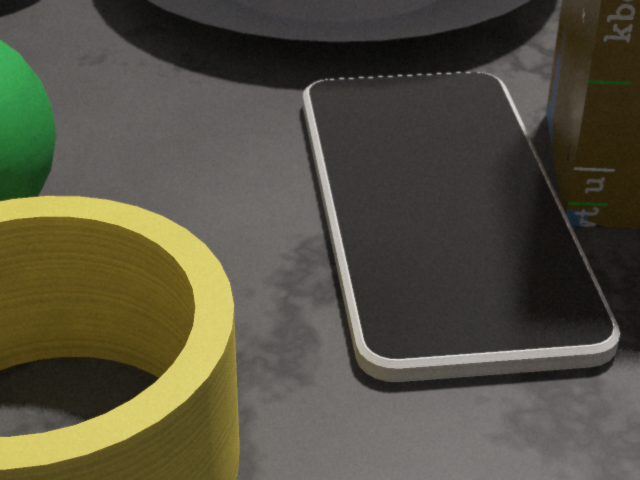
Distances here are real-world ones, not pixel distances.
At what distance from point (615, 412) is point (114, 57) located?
0.802ft

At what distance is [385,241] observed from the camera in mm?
372

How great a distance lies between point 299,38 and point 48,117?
11.8cm

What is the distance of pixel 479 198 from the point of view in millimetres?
390

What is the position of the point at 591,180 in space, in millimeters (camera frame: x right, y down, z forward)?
(83, -18, 381)

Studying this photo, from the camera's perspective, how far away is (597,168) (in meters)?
0.378

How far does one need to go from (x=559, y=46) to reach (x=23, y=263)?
19.9 centimetres

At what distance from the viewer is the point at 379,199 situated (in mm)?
389

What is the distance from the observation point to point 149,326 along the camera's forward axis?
1.070ft

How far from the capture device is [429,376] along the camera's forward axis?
33.4cm

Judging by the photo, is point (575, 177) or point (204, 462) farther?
point (575, 177)

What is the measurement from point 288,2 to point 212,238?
6.09 inches

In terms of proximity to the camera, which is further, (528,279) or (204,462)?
(528,279)

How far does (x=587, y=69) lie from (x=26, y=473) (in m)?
0.203

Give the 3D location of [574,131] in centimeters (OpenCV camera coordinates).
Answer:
(7.8, -3.3, 38.1)

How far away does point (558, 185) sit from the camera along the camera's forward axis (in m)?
0.408

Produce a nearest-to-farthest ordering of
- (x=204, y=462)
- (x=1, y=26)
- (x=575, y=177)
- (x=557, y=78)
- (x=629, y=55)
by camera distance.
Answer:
1. (x=204, y=462)
2. (x=629, y=55)
3. (x=575, y=177)
4. (x=557, y=78)
5. (x=1, y=26)

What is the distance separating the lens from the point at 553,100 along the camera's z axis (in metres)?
0.428

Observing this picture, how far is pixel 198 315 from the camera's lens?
28.3 centimetres

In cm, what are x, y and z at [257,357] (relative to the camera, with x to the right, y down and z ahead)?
(-1.7, 3.2, 34.3)

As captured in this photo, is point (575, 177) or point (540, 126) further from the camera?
point (540, 126)

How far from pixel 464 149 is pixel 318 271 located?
0.242 feet

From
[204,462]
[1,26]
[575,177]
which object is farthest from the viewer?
[1,26]
